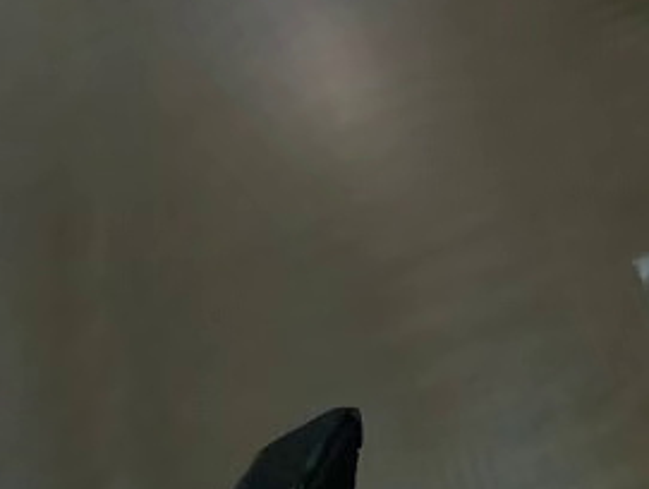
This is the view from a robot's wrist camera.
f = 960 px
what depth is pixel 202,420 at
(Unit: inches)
The depth is 10.3 in.
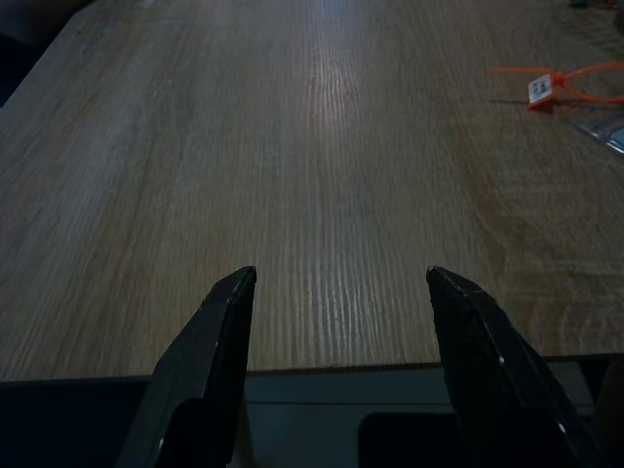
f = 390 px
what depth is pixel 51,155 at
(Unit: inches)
The depth is 10.9 in.
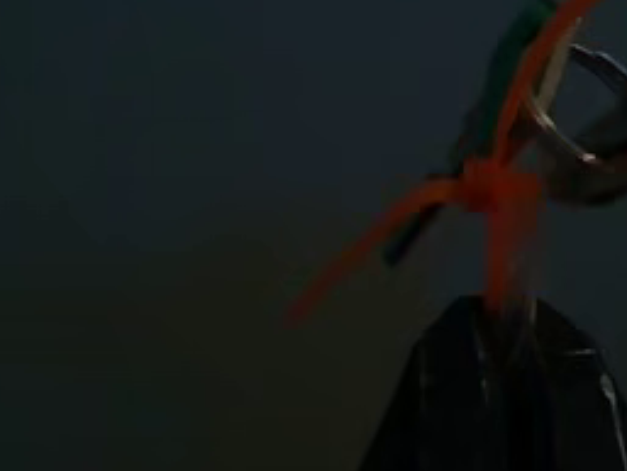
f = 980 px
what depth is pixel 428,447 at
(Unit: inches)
The depth is 3.2 in.
